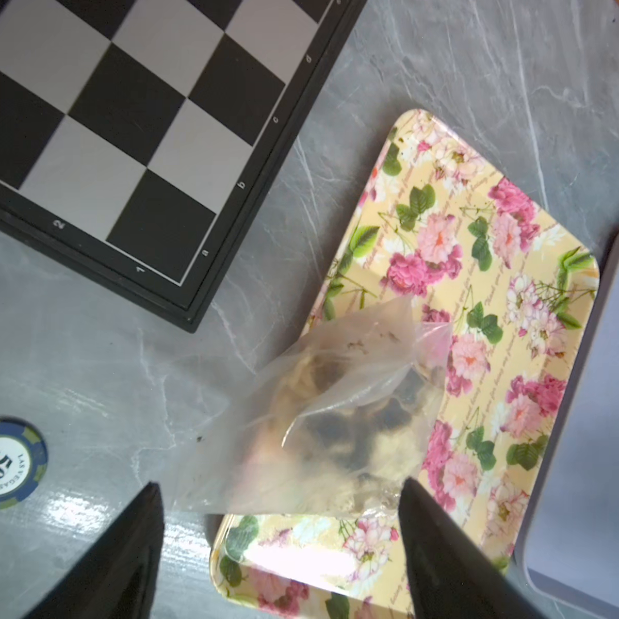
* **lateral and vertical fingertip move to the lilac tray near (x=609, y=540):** 28.7 cm right, 22.3 cm down
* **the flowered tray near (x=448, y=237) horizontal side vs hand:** right
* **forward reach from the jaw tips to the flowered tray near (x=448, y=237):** 17.5 cm
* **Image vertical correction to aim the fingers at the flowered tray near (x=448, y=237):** up
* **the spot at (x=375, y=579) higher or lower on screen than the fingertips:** lower
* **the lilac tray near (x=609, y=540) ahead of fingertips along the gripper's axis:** 12.1 cm
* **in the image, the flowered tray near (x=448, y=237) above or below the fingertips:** above
